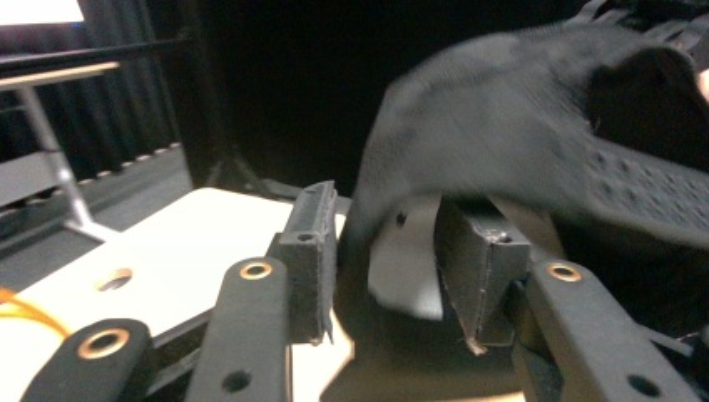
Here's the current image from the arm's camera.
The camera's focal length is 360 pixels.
- depth of the spot at pixel (x=331, y=82)
Answer in millimeters. Digits only.
= 1117
- Measure how far the spot at pixel (x=540, y=345) and the spot at pixel (x=362, y=84) are from each other. Answer in millimeters. Digits only.
= 1075
- the spot at pixel (x=161, y=314) further than 720 mm from cam
True or false?
= False.
- The spot at pixel (x=540, y=345) or the spot at pixel (x=62, y=36): which one is farther away from the camera?
= spot at pixel (x=62, y=36)
- Is the spot at pixel (x=362, y=84) farther from the camera than the spot at pixel (x=81, y=186), or is it the other way around?
= spot at pixel (x=81, y=186)
- Judging from the image, how far is the spot at pixel (x=331, y=82) from the spot at pixel (x=81, y=186) in millimeters? Digits only.
= 1891
- please estimate depth for the spot at pixel (x=64, y=57)
Answer in millimeters. Digits only.
= 985
- Between the spot at pixel (x=64, y=57) and the spot at pixel (x=62, y=36), how far is it in millimeters? Digits only.
= 1172
